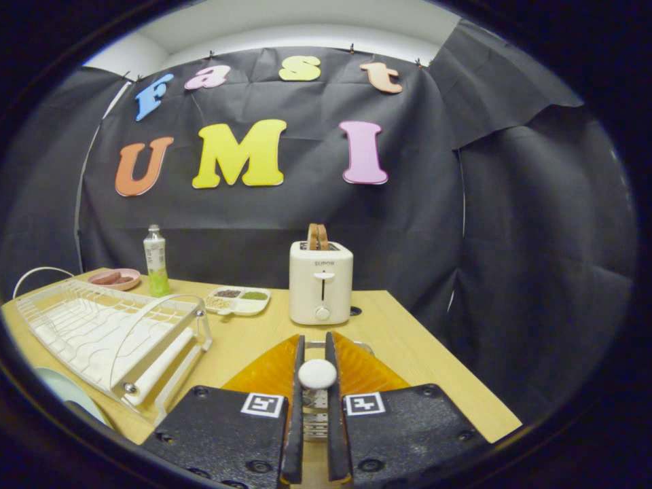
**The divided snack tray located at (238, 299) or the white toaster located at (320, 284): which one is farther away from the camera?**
divided snack tray

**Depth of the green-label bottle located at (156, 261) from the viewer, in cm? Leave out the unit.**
44.0

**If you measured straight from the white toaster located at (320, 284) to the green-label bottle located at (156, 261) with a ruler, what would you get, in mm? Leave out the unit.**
433

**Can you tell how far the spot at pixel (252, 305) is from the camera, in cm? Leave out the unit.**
46.5

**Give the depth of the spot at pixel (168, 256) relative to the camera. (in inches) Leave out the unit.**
27.4

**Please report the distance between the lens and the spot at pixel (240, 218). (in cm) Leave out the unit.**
72.1

